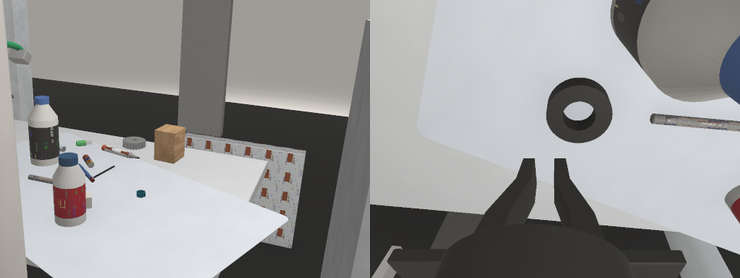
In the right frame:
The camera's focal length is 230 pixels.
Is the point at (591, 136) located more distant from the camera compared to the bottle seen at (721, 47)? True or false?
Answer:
true
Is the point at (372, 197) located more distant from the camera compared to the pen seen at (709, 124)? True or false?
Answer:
true
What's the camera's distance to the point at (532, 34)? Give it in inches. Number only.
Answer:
7.8
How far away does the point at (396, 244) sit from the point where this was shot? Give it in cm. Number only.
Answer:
205.4
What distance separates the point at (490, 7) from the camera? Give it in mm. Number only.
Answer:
186
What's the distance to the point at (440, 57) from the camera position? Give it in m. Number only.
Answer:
0.212
